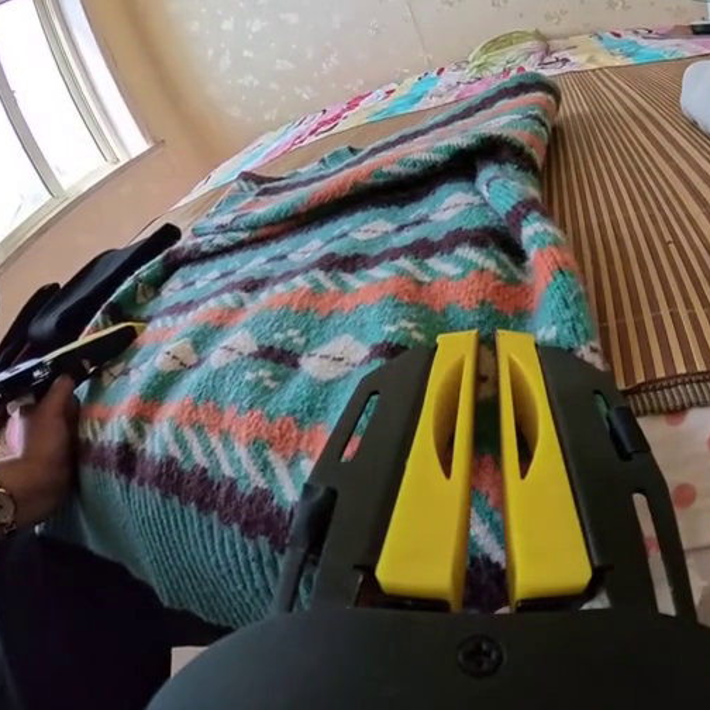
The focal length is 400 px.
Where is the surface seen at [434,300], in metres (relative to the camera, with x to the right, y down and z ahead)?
(0.040, -0.028, 0.202)

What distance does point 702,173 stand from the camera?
20.7 centimetres

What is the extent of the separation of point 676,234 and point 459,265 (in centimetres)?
13.9

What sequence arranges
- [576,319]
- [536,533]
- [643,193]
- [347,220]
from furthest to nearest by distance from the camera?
[347,220]
[643,193]
[576,319]
[536,533]

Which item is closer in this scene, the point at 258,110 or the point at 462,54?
the point at 462,54

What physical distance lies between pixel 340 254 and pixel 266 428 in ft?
0.505

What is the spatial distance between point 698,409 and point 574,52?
1.276 metres

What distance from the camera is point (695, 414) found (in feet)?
0.370

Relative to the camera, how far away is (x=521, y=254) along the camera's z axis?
202 millimetres

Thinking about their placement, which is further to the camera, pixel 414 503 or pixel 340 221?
pixel 340 221

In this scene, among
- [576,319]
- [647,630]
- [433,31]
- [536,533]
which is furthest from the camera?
[433,31]

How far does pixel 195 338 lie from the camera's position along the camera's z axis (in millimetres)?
315

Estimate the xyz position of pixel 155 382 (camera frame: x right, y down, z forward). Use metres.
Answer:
(-0.151, 0.020, 0.289)

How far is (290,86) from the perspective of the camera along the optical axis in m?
1.736

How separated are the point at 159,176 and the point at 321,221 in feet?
6.465

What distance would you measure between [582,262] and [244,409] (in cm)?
20.9

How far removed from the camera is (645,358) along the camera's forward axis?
0.138 meters

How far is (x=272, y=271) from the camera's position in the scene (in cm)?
36.6

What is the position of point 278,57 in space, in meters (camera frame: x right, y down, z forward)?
(-0.470, -1.403, 1.641)

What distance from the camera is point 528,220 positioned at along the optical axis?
188mm

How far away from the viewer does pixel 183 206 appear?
1.315 meters

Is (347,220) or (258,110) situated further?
(258,110)

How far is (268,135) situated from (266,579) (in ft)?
6.755
